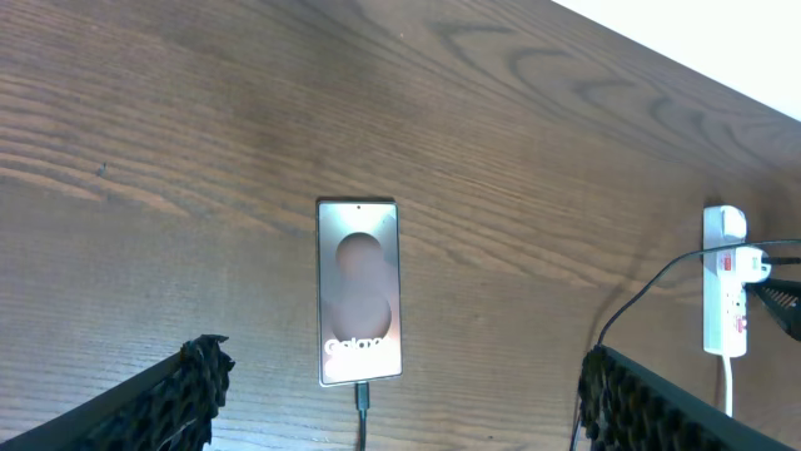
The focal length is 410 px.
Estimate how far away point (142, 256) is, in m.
0.318
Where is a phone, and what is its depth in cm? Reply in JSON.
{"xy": [357, 221], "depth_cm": 37.7}
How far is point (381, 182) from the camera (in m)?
0.400
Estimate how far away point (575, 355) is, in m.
0.468
